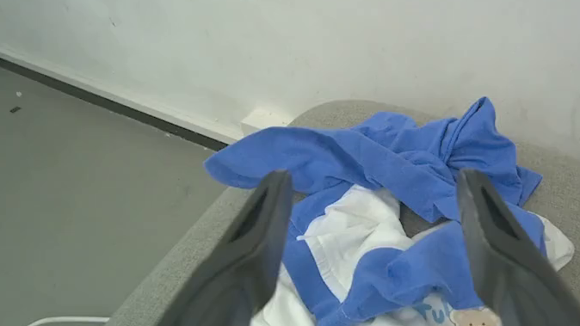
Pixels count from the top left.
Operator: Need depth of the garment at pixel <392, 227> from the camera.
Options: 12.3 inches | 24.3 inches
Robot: 12.3 inches
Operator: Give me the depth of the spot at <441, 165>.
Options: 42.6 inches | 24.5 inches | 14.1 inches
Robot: 14.1 inches
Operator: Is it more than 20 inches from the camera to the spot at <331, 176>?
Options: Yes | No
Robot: No
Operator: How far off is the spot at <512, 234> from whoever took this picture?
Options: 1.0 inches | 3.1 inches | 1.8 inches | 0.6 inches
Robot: 3.1 inches
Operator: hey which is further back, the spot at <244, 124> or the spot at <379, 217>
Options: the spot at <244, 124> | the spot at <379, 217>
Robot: the spot at <244, 124>
